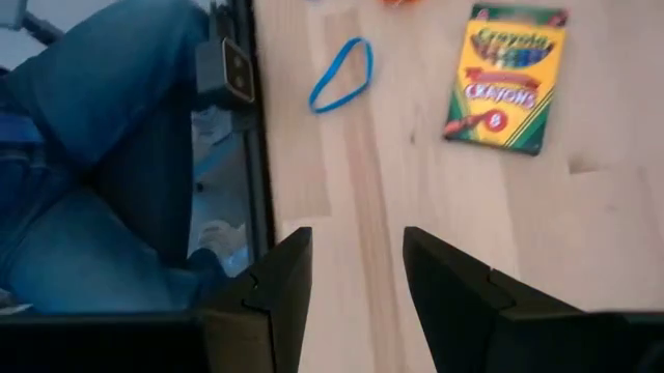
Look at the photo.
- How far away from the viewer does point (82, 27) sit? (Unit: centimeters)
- 63.0 centimeters
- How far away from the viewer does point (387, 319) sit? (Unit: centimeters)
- 27.1 centimeters
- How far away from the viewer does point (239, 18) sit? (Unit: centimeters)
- 32.2 centimeters
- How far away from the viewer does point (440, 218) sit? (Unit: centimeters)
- 27.0 centimeters
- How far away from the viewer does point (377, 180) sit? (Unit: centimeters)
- 28.3 centimeters
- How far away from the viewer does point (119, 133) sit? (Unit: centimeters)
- 69.5 centimeters
